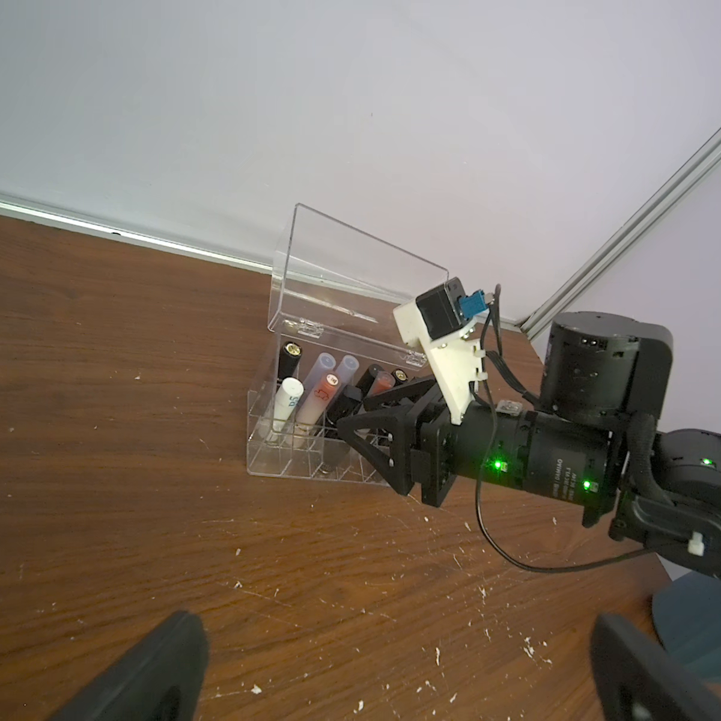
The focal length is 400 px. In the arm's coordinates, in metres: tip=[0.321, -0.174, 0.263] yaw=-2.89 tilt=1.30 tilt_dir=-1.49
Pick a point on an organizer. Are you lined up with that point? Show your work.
Organizer: pixel (290, 463)
Where the gripper would land if lowered straight down: below the picture
Error right in the picture ≈ 0.027 m
Error up in the picture ≈ 0.193 m
Picture right, in the arm's axes = (cos(yaw), sin(yaw)) = (cos(-2.89), sin(-2.89)) = (-0.969, -0.249)
Picture up, in the arm's axes = (-sin(yaw), cos(yaw)) = (0.249, -0.969)
Move = error right * picture right + error up * picture up = 0.027 * (-0.969, -0.249) + 0.193 * (0.249, -0.969) = (0.022, -0.194) m
Target = tip + move = (0.321, -0.174) + (0.022, -0.194) = (0.343, -0.368) m
Distance to move = sqrt(0.022^2 + (-0.194)^2) = 0.195 m
Lined up (within 0.02 m)? 0.195 >= 0.02, so no
